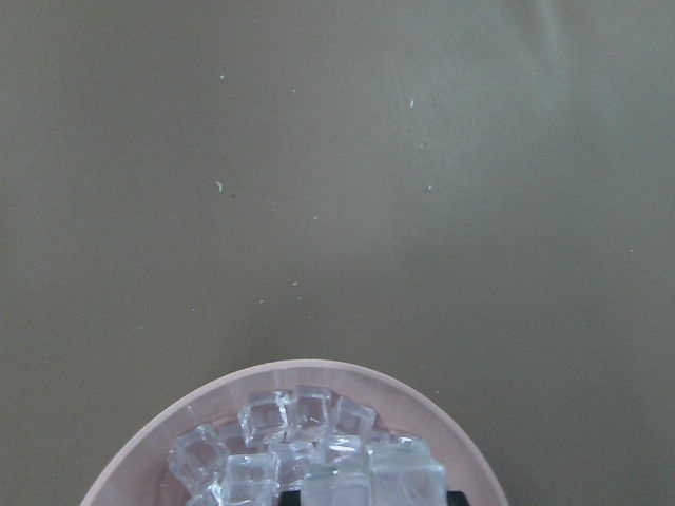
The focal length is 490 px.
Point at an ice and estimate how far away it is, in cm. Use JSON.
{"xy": [264, 419], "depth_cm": 24.8}
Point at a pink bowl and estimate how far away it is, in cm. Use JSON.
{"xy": [137, 479], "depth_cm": 21.5}
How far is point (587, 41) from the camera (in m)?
0.449
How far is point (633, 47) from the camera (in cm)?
45.9
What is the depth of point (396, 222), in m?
0.357
